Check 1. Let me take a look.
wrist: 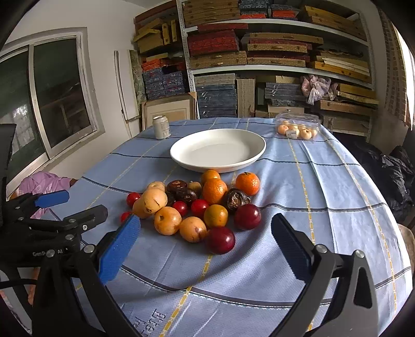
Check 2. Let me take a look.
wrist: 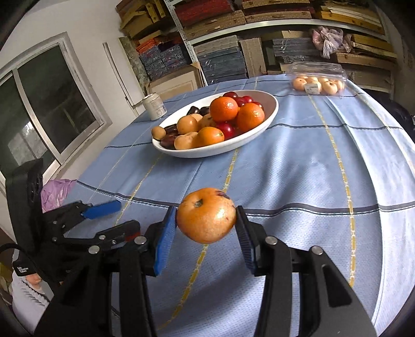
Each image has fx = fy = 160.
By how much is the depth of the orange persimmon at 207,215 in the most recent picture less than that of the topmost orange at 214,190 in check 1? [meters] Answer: 0.157 m
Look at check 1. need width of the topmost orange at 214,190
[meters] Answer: 0.038 m
